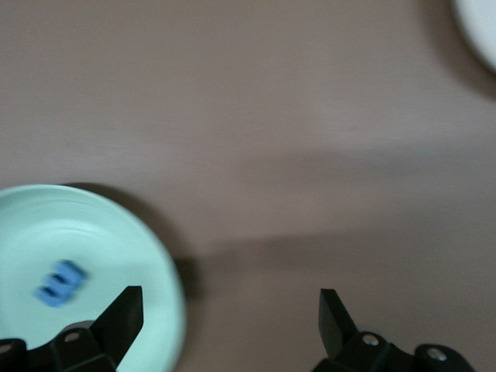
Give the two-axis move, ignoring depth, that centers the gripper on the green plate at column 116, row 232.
Left: 9.9 centimetres, up: 2.0 centimetres
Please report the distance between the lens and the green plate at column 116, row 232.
24.4 centimetres
